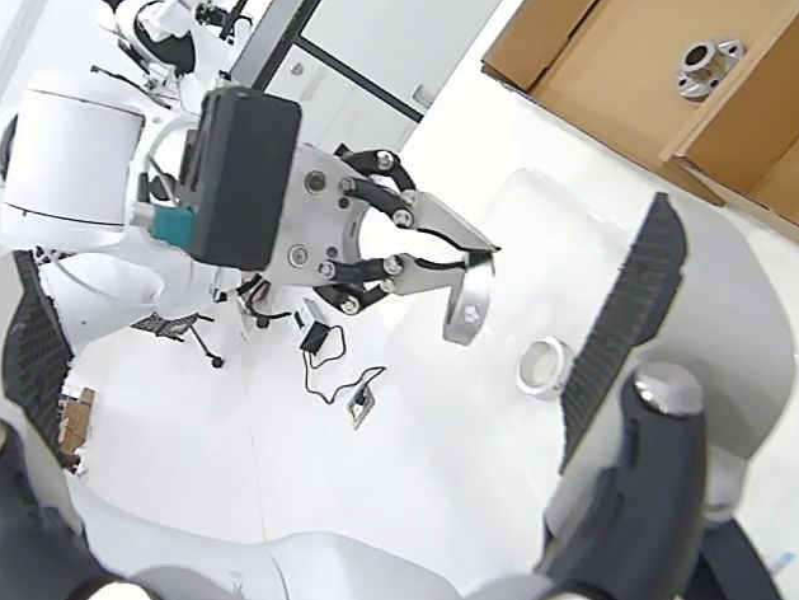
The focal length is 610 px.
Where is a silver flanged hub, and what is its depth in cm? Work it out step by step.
Position in the image: (703, 68)
Opposite edges: (680, 93), (726, 39)
Span in pixels = √((726 − 680)² + (93 − 39)²) = 71 px
Real span ≈ 5.3 cm
Distance = focal length × real span / span in pixels = 610 × 5.3 / 71 = 45.5 cm
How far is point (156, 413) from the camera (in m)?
3.763
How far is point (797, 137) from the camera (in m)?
0.388
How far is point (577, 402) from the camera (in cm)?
9.0
